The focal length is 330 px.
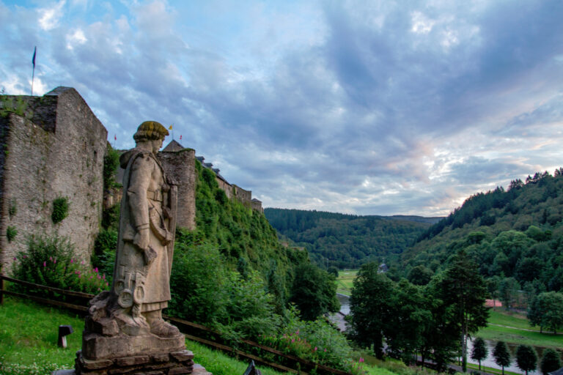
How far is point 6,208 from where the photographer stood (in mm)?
11008

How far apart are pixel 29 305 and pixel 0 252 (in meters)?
2.86

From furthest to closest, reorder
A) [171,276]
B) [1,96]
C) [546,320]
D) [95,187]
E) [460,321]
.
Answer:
[546,320] > [460,321] > [95,187] > [1,96] > [171,276]

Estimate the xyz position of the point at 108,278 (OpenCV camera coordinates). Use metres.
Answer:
(-6.23, 3.28, 11.96)

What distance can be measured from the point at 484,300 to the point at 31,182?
40063 millimetres

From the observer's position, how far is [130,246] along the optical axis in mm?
4918

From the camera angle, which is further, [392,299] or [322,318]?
[392,299]

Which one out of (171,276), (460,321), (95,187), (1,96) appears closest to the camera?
(171,276)

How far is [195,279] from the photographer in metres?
10.9

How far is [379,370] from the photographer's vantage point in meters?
22.0

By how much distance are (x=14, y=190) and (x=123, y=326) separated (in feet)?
32.6

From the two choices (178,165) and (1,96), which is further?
(178,165)

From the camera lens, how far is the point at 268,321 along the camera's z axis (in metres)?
11.0

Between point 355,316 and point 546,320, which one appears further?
point 546,320

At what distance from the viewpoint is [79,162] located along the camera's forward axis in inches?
647

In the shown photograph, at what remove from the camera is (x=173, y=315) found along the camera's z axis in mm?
10414

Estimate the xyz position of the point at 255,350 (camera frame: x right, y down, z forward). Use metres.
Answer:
(-0.82, 5.15, 10.51)

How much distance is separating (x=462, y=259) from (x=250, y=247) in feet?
80.4

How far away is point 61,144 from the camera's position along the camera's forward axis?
47.7ft

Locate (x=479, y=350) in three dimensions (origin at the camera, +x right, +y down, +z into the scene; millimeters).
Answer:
(24130, 19848, 40500)

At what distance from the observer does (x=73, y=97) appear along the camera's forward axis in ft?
50.4

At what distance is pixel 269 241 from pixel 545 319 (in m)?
47.6

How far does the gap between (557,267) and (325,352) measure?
8849 centimetres
